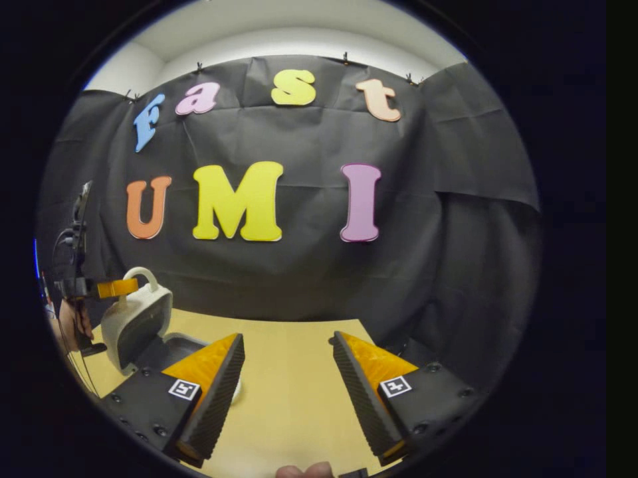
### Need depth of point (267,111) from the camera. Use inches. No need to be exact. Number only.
30

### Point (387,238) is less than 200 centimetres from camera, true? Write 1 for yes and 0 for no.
1

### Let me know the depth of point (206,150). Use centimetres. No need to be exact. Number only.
75

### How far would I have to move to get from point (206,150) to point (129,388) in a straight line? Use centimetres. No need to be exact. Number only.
95

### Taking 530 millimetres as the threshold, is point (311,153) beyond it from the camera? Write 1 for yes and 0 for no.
1

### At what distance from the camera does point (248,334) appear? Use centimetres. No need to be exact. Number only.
73

